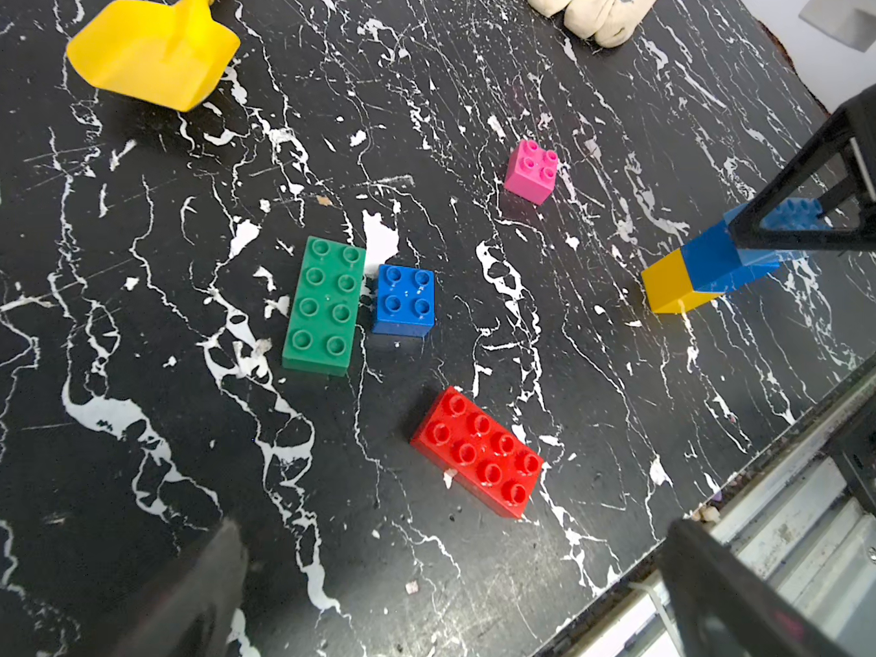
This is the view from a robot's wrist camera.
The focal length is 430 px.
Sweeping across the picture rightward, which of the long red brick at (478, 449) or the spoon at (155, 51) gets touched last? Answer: the long red brick
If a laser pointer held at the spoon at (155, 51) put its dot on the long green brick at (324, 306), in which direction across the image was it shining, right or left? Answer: right
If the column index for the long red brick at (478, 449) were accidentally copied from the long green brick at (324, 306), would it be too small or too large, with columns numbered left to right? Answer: too small
